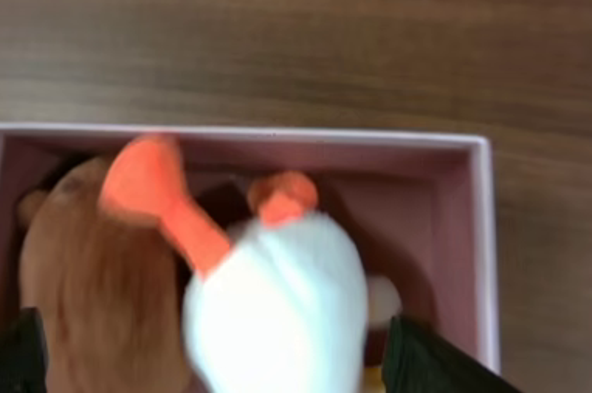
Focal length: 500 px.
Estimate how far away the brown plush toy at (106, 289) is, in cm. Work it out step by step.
Real size ≈ 5.9 cm
Endpoints: (21, 301), (175, 281)
Size in the image = √((175 − 21)² + (301 − 281)²) = 155 px
Distance from the camera = focal length × real size ÷ size in the image = 500 × 5.9 ÷ 155 = 19.0 cm
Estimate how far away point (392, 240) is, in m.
0.248
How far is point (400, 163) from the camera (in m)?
0.212
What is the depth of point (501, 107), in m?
0.253
